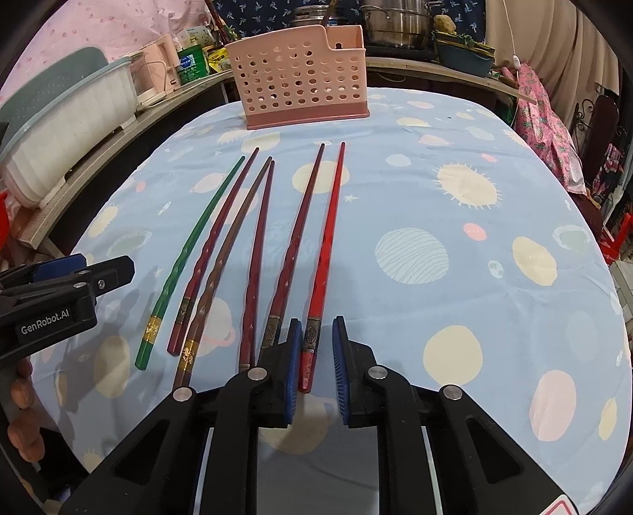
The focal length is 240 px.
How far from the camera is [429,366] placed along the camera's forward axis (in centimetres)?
10.9

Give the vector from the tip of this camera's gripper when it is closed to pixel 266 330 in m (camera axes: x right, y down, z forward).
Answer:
(-0.030, -0.001, 0.002)

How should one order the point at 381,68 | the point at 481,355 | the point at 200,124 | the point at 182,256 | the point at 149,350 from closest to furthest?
1. the point at 481,355
2. the point at 149,350
3. the point at 182,256
4. the point at 200,124
5. the point at 381,68

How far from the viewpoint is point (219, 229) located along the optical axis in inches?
7.35

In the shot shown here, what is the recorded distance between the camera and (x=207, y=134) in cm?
34.6

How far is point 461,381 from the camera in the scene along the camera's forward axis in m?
0.100

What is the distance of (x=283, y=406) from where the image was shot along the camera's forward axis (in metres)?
0.066

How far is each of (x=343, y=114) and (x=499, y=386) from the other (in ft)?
1.155

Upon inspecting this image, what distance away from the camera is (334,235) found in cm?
16.8

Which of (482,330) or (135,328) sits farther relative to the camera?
(135,328)

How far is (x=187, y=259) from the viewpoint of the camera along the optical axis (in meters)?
0.174

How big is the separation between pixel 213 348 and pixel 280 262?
7.0 centimetres

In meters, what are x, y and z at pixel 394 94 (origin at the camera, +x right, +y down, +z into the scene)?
(0.148, -0.333, 0.374)

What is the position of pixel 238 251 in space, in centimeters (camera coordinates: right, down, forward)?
(-5.8, -1.1, 17.1)

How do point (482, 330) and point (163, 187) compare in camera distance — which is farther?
point (163, 187)

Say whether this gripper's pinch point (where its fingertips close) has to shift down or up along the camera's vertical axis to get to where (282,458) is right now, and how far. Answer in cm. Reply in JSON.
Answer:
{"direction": "down", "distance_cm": 5.6}

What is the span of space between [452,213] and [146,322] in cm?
24.6

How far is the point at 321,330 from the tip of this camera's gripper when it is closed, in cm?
0.2

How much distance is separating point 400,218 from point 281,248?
8.9 cm

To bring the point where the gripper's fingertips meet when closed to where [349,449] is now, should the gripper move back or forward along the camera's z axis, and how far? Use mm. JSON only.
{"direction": "back", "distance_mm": 39}

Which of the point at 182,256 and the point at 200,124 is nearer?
the point at 182,256

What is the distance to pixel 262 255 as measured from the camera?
6.52 inches

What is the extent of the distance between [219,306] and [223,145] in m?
0.256

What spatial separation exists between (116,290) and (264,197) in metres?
0.164

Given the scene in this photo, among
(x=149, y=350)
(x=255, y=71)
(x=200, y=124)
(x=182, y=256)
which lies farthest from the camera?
(x=200, y=124)

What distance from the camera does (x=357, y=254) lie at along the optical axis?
0.514ft

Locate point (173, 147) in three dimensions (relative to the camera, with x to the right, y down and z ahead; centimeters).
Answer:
(-25.9, -21.3, 34.7)
